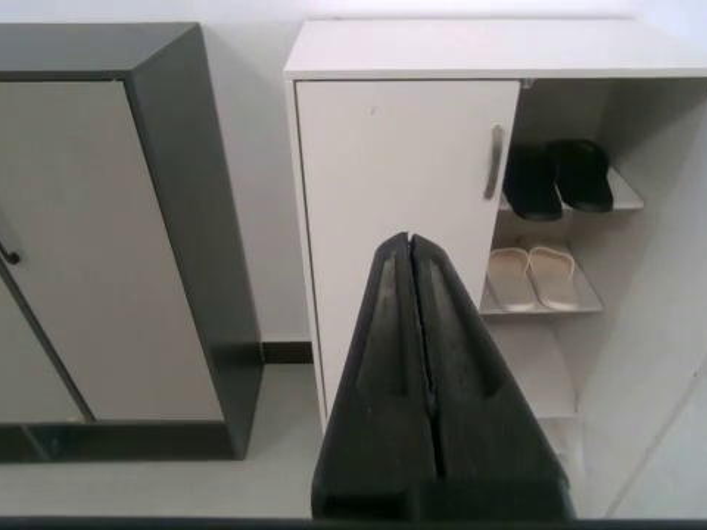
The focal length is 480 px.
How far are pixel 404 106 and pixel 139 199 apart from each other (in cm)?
34.3

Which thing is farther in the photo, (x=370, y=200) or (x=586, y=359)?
(x=586, y=359)

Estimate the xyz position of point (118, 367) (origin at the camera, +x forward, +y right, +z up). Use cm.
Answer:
(77.8, -37.4, -16.3)

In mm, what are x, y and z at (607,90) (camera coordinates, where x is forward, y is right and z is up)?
(749, 403, 277)

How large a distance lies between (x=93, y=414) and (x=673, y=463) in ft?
3.633

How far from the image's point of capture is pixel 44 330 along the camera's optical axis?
2.415 feet

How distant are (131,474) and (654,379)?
0.914 m

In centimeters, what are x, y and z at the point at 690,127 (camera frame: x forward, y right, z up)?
(56.7, 40.8, 16.7)

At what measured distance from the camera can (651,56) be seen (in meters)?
0.544

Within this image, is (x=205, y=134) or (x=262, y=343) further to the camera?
(x=262, y=343)

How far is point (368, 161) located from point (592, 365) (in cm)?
54.3

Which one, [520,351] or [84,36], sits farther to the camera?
[520,351]

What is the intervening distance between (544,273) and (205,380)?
0.597 m

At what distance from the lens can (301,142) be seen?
0.542 metres

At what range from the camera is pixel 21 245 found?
0.647m

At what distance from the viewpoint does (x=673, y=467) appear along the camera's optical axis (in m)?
0.928

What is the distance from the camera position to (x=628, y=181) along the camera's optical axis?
697 millimetres

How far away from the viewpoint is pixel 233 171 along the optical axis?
0.867 m

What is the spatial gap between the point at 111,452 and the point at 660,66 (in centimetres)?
108.3

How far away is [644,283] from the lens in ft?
2.177

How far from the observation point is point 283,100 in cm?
79.7
